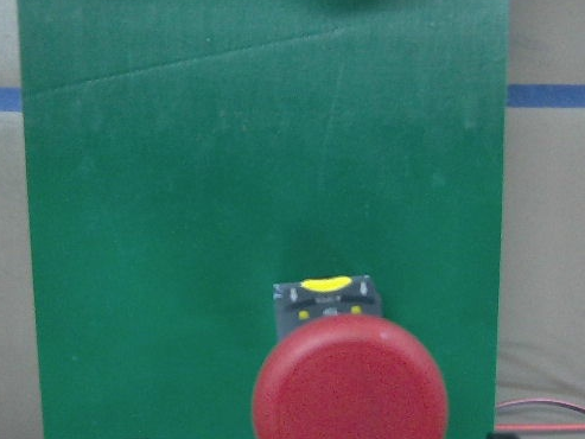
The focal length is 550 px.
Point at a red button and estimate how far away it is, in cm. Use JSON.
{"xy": [351, 405], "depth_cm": 15.3}
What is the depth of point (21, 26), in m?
0.166
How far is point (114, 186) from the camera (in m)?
0.172
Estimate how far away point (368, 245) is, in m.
0.176
